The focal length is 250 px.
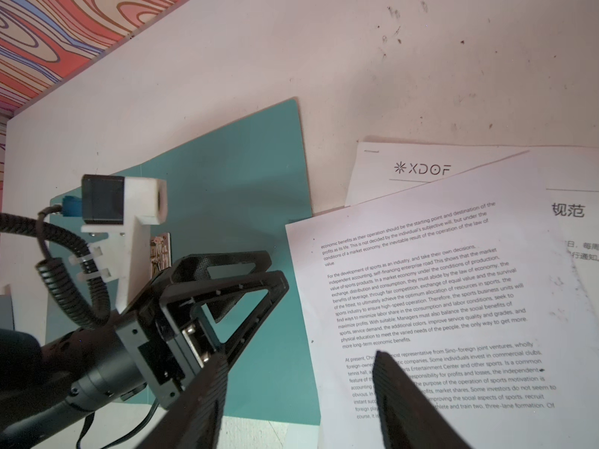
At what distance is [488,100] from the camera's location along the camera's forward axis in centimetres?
21.1

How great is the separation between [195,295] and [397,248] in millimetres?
168

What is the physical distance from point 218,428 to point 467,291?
200mm

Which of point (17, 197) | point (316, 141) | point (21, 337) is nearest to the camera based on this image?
point (21, 337)

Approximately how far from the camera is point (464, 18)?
22.3 cm

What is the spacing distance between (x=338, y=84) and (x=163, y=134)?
0.825 ft

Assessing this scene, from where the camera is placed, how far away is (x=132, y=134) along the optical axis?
15.02 inches

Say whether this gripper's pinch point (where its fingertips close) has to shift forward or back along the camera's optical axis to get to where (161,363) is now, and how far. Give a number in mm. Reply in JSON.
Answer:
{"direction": "forward", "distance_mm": 63}

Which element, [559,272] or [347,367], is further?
[347,367]

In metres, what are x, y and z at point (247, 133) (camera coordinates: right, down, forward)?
(-0.063, -0.101, 0.299)

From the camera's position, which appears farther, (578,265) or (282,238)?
(282,238)

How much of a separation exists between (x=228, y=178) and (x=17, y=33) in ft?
1.550

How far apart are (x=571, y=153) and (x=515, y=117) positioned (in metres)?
0.044

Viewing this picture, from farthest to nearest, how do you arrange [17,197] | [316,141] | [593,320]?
[17,197]
[316,141]
[593,320]

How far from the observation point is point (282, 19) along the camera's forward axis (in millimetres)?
296

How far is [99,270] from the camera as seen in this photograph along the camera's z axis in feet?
0.533

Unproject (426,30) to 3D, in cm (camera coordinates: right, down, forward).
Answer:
(11.7, -16.8, 23.4)

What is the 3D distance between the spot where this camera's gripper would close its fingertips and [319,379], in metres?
0.171

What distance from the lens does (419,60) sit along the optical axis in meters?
0.234

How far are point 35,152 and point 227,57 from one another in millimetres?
472

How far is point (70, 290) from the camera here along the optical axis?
131 millimetres

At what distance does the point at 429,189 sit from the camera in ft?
0.723

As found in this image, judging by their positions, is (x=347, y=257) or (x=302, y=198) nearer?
(x=347, y=257)

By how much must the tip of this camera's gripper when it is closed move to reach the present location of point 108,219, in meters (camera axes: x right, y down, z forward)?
(-0.119, -0.054, 0.064)

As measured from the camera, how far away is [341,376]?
0.232 meters

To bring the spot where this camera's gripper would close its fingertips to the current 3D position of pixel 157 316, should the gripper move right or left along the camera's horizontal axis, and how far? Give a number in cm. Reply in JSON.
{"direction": "left", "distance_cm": 8.7}

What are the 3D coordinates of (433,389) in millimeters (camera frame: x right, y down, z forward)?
(108, 125, 205)
